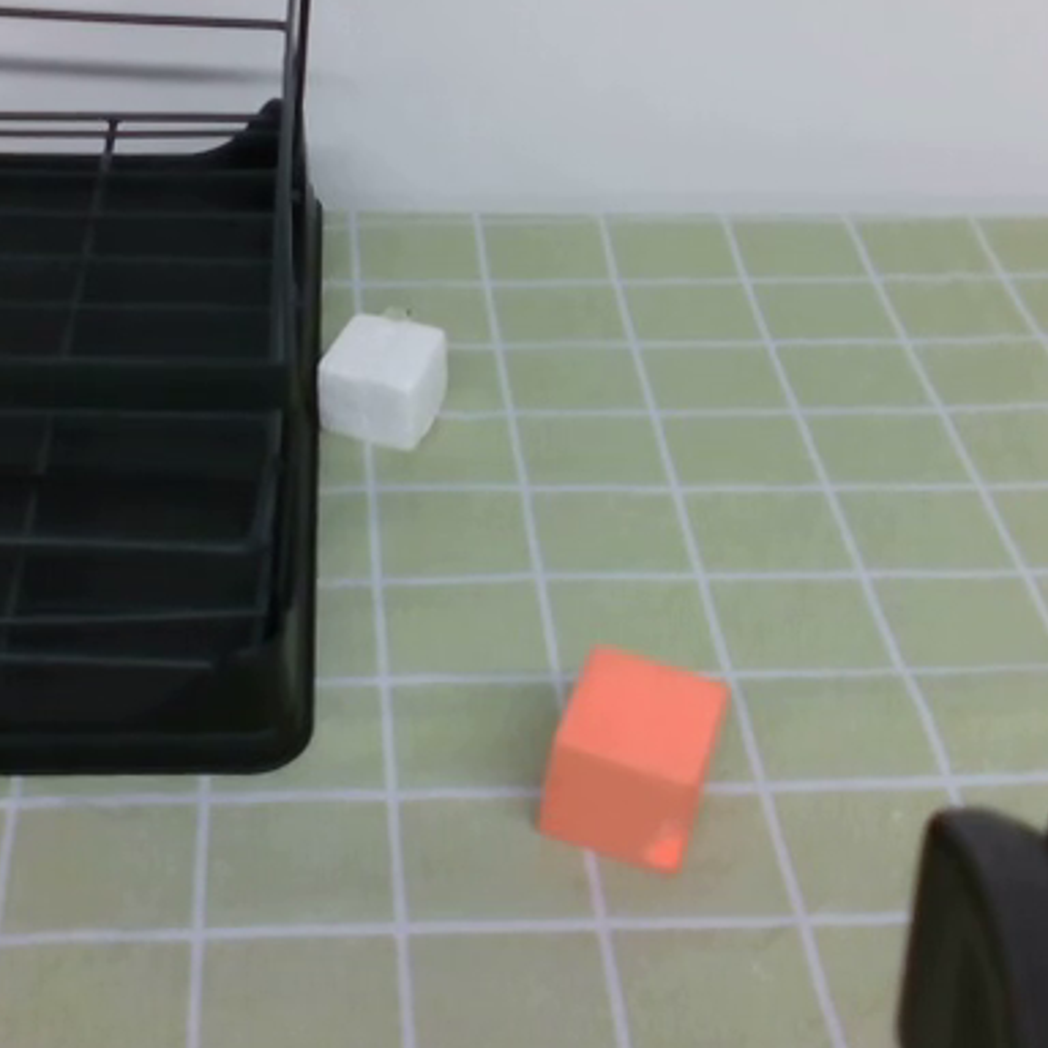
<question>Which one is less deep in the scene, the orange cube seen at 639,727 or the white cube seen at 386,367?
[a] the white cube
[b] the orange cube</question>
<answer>[b]</answer>
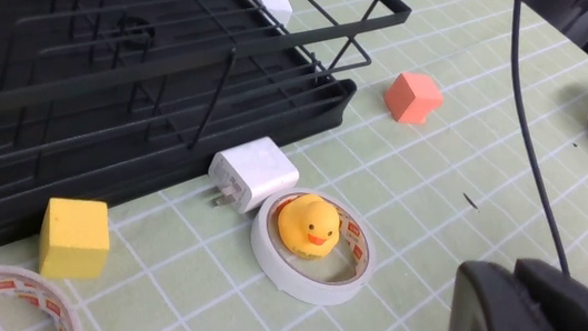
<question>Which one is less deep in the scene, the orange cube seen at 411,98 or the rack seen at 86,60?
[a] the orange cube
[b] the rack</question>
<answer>[b]</answer>
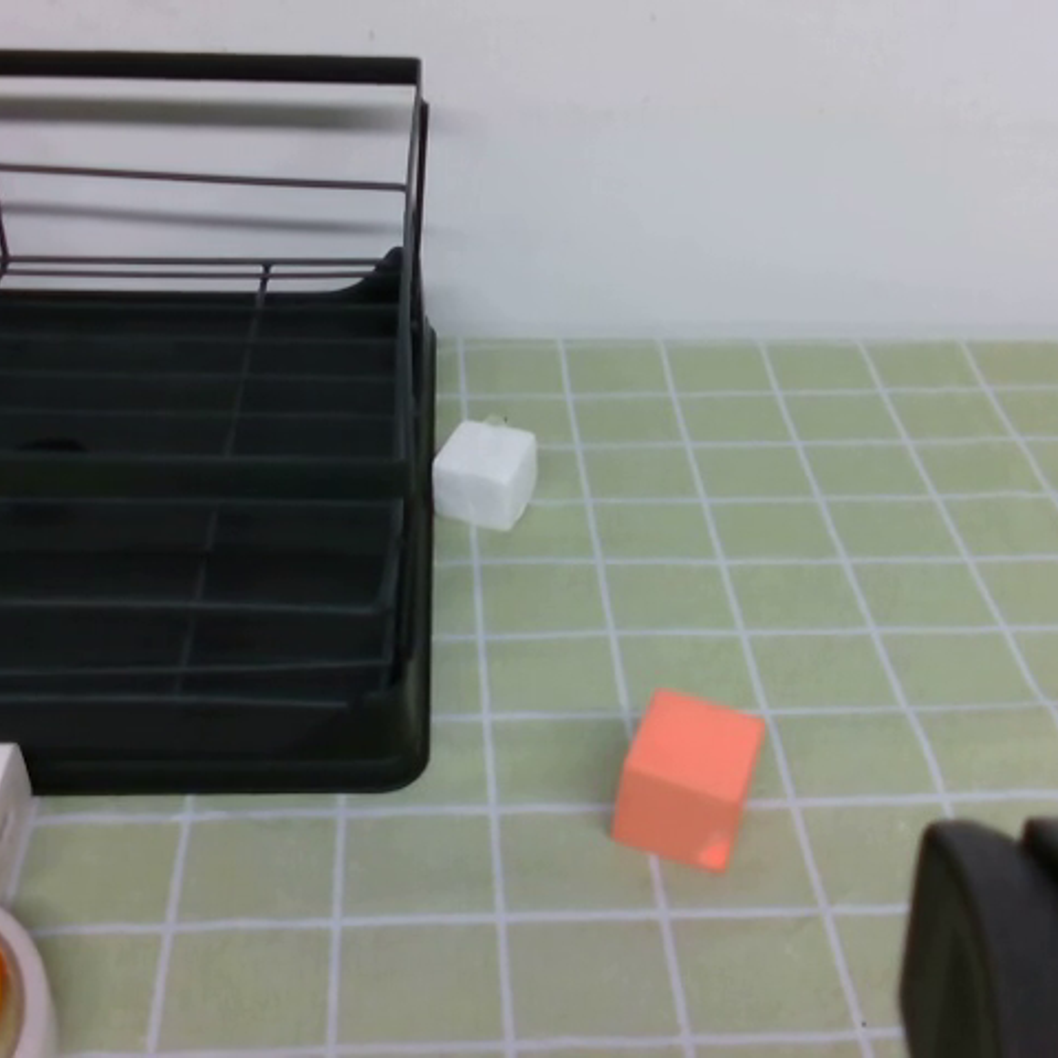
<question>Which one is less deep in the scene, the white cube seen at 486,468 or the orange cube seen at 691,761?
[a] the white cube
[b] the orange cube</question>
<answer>[b]</answer>
